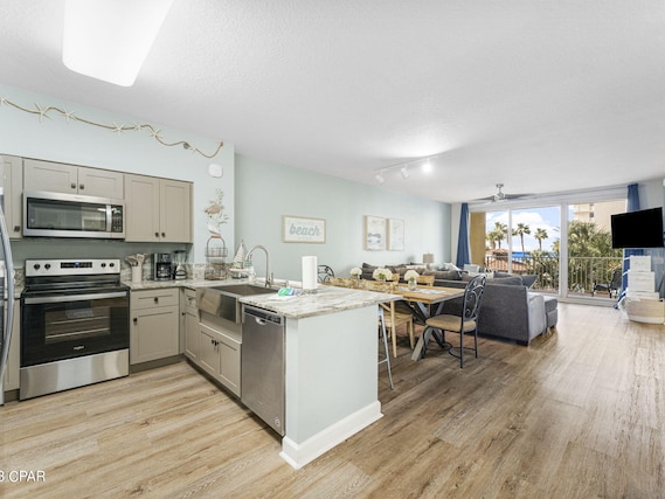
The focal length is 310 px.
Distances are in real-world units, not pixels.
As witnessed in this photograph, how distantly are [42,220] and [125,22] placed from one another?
2018 millimetres

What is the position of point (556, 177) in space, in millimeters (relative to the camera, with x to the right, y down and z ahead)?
(4076, -1315, 5574)

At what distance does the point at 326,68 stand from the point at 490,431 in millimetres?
2861

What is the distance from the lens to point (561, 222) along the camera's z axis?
7252mm

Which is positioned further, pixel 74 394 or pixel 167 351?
pixel 167 351

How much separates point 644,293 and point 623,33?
5.41 metres

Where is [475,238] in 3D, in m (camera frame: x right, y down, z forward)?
(4.27, -0.31, 9.20)

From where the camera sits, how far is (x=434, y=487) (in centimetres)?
161

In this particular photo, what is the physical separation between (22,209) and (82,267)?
649 mm

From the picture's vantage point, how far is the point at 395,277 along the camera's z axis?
3.99m

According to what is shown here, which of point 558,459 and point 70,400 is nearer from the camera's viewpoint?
point 558,459

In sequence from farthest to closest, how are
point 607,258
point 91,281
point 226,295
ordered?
point 607,258 > point 91,281 > point 226,295

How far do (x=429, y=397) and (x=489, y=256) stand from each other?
7.43 meters

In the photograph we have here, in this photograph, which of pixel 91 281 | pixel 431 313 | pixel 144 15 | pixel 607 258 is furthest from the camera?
pixel 607 258

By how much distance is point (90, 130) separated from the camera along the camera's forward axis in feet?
9.91

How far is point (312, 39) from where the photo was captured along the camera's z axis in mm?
2015

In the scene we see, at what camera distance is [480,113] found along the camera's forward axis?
3.06 metres

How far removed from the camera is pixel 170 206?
3.47m

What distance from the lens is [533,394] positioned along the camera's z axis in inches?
104

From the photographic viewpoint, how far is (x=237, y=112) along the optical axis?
3.11 m

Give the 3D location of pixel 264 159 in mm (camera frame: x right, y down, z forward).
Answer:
(-1048, -1394, 4800)

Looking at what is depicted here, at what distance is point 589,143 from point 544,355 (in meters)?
2.71
